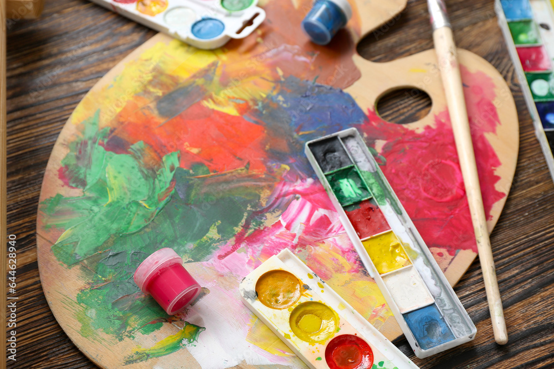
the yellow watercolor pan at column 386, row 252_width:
2.1 centimetres.
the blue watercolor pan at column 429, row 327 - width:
1.9 centimetres.
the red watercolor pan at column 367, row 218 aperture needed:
2.0 centimetres.
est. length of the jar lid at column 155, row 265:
2.7 centimetres.
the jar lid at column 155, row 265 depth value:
35.4 centimetres.
